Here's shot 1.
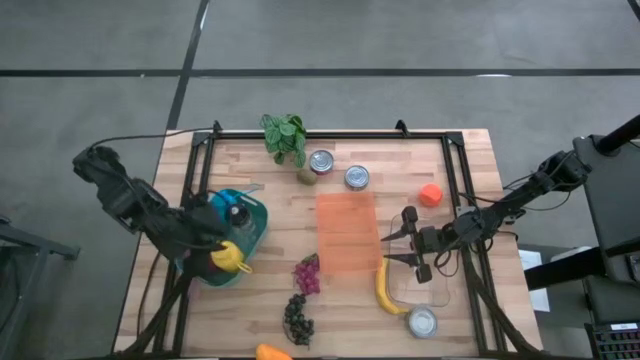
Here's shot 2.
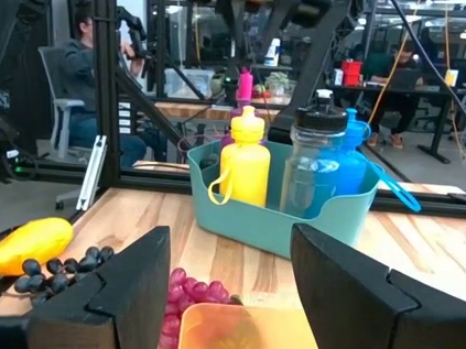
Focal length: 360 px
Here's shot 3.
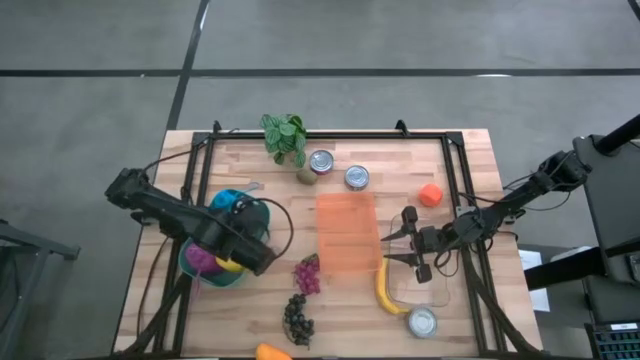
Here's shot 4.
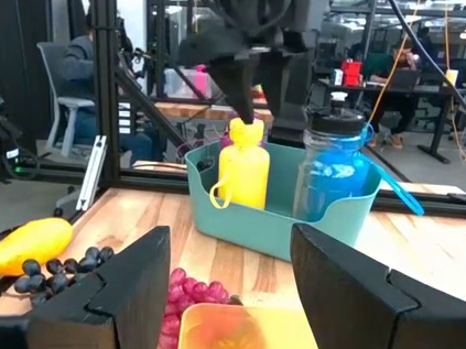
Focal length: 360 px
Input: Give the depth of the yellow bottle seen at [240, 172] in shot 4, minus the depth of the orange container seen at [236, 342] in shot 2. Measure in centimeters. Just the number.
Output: 18.1
